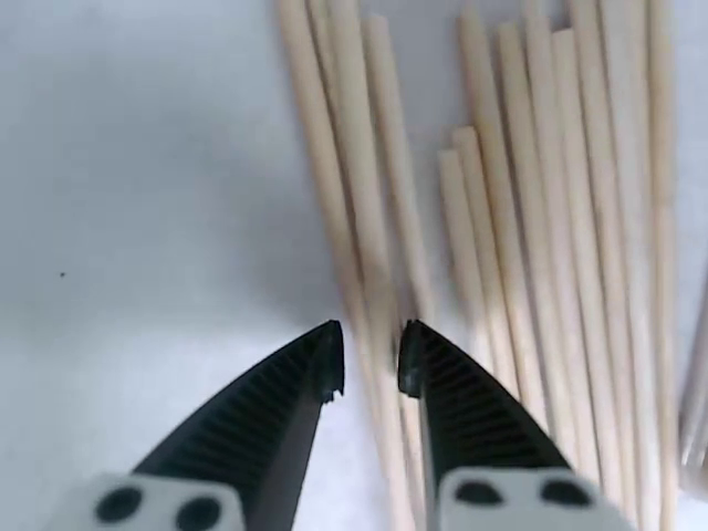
distance from camera to the white table near (133, 165)? No need to be exact. -> That's 11 centimetres.
Find out if the spot at (165, 268) is farther than 20 centimetres from the camera -> no
Can you estimate how far the spot at (227, 230) is from the spot at (632, 329)? No need to be exact. -> 11 centimetres or so.
In terms of distance to the camera, which is greater: the spot at (266, 55) or the spot at (632, 329)? -> The spot at (632, 329).
how far away is the spot at (54, 106) from the camera in this shot
No need to be exact. -> 11 centimetres from the camera.
What's the range from the camera to the spot at (20, 311)? No need to be exact. -> I'd say 11 centimetres.
